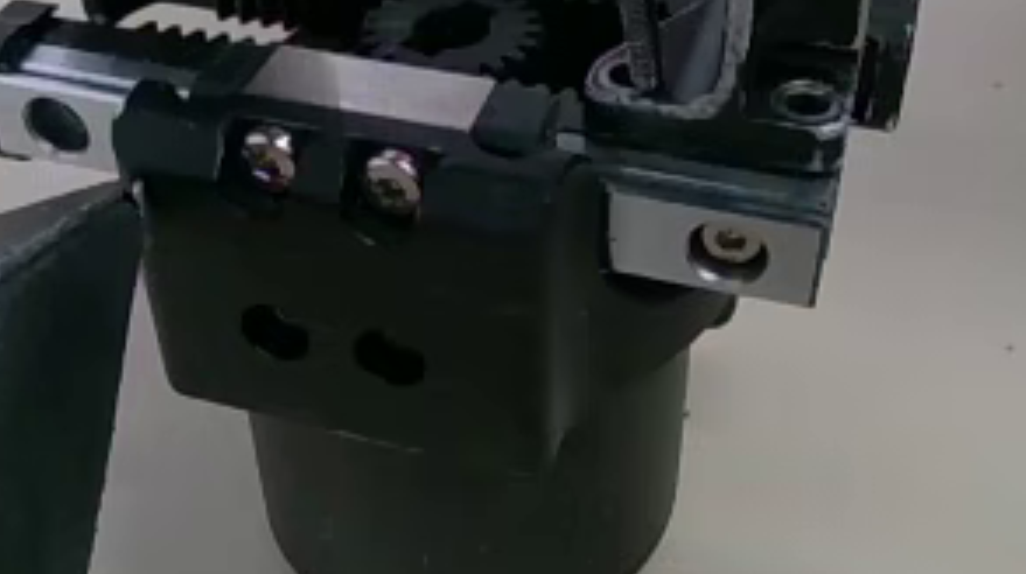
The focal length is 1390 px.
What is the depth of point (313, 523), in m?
0.139
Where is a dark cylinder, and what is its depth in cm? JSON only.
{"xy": [432, 547], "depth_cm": 13.3}
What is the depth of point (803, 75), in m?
0.103
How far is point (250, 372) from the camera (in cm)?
11.2
